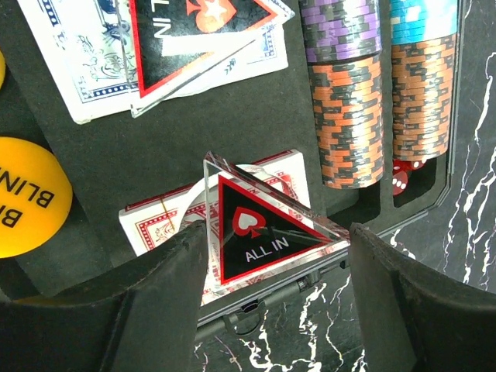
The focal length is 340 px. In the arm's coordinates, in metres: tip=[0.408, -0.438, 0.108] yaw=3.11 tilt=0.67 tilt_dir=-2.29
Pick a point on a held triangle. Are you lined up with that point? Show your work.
Held triangle: pixel (259, 228)
Where the gripper would land if lowered vertically: (277, 228)
Error right in the picture ≈ -0.010 m
Error up in the picture ≈ 0.005 m
Picture right, in the arm's axes = (cos(yaw), sin(yaw)) = (cos(3.11), sin(3.11)) = (-1.000, 0.032)
Picture up, in the arm's axes = (-sin(yaw), cos(yaw)) = (-0.032, -1.000)
Move = error right * picture right + error up * picture up = -0.010 * (-1.000, 0.032) + 0.005 * (-0.032, -1.000) = (0.010, -0.005) m
Goal = tip + move = (0.408, -0.438) + (0.010, -0.005) = (0.418, -0.443) m
Distance to move = sqrt(0.010^2 + (-0.005)^2) = 0.011 m
Lined up (within 0.02 m)? 0.011 < 0.02, so yes
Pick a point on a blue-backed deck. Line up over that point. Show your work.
Blue-backed deck: pixel (77, 70)
Where the gripper would land if lowered vertically: (277, 228)
Error right in the picture ≈ -0.066 m
Error up in the picture ≈ 0.068 m
Picture right, in the arm's axes = (cos(yaw), sin(yaw)) = (cos(3.11), sin(3.11)) = (-1.000, 0.032)
Picture up, in the arm's axes = (-sin(yaw), cos(yaw)) = (-0.032, -1.000)
Move = error right * picture right + error up * picture up = -0.066 * (-1.000, 0.032) + 0.068 * (-0.032, -1.000) = (0.064, -0.070) m
Goal = tip + move = (0.408, -0.438) + (0.064, -0.070) = (0.472, -0.508) m
Distance to move = sqrt(0.064^2 + (-0.070)^2) = 0.095 m
Already lined up (within 0.02 m)? 0.095 >= 0.02, so no
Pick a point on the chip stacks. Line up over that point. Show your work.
Chip stacks: pixel (349, 116)
Where the gripper would land if lowered vertically: (277, 228)
Error right in the picture ≈ 0.046 m
Error up in the picture ≈ 0.044 m
Picture right, in the arm's axes = (cos(yaw), sin(yaw)) = (cos(3.11), sin(3.11)) = (-1.000, 0.032)
Picture up, in the arm's axes = (-sin(yaw), cos(yaw)) = (-0.032, -1.000)
Move = error right * picture right + error up * picture up = 0.046 * (-1.000, 0.032) + 0.044 * (-0.032, -1.000) = (-0.047, -0.043) m
Goal = tip + move = (0.408, -0.438) + (-0.047, -0.043) = (0.361, -0.481) m
Distance to move = sqrt((-0.047)^2 + (-0.043)^2) = 0.064 m
Already lined up (within 0.02 m)? 0.064 >= 0.02, so no
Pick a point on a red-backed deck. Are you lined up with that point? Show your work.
Red-backed deck: pixel (154, 228)
Where the gripper would land if lowered vertically: (277, 228)
Error right in the picture ≈ -0.049 m
Error up in the picture ≈ 0.000 m
Picture right, in the arm's axes = (cos(yaw), sin(yaw)) = (cos(3.11), sin(3.11)) = (-1.000, 0.032)
Picture up, in the arm's axes = (-sin(yaw), cos(yaw)) = (-0.032, -1.000)
Move = error right * picture right + error up * picture up = -0.049 * (-1.000, 0.032) + 0.000 * (-0.032, -1.000) = (0.049, -0.002) m
Goal = tip + move = (0.408, -0.438) + (0.049, -0.002) = (0.457, -0.440) m
Distance to move = sqrt(0.049^2 + (-0.002)^2) = 0.049 m
Lined up (within 0.02 m)? 0.049 >= 0.02, so no
